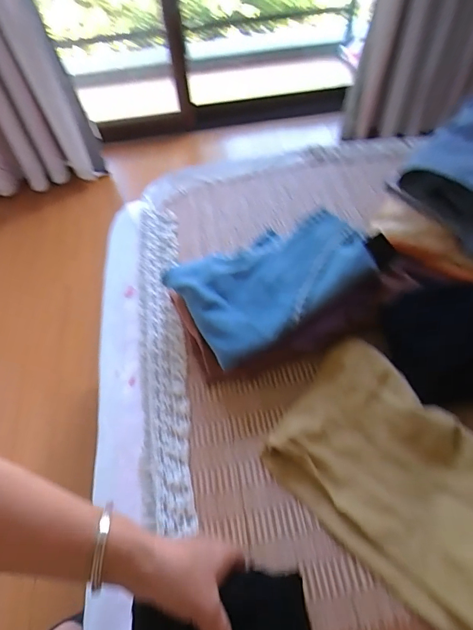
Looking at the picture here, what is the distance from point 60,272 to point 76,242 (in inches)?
5.61

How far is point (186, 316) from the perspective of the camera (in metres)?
0.515

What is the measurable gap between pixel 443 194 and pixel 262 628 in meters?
0.557

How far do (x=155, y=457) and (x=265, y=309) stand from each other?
0.222 meters

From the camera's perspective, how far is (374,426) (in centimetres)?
42.1

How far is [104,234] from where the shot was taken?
1553mm

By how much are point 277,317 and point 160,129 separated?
1799 millimetres

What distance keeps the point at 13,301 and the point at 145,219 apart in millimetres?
1107

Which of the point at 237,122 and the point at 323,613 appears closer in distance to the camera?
the point at 323,613

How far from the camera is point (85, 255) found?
154.6 cm

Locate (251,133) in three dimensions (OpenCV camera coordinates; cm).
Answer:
(7.8, -96.5, 201.2)

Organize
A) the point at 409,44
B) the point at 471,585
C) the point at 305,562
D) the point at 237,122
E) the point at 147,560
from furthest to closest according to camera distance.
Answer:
the point at 237,122 > the point at 409,44 > the point at 305,562 > the point at 471,585 > the point at 147,560

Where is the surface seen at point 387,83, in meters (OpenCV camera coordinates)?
(0.682, -1.049, 1.717)

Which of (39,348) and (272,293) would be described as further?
(39,348)

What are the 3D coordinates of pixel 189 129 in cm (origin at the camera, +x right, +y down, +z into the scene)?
(-24.1, -96.2, 196.8)

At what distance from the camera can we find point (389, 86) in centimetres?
171.7

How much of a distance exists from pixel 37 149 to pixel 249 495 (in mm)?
1691

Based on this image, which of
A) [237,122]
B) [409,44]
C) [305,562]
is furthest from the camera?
[237,122]

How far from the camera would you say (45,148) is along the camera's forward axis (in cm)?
159.2

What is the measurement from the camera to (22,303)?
1.530 m

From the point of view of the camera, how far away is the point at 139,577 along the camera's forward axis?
282mm

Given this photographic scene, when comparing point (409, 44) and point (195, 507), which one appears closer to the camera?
point (195, 507)

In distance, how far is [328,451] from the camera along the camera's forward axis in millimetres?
414
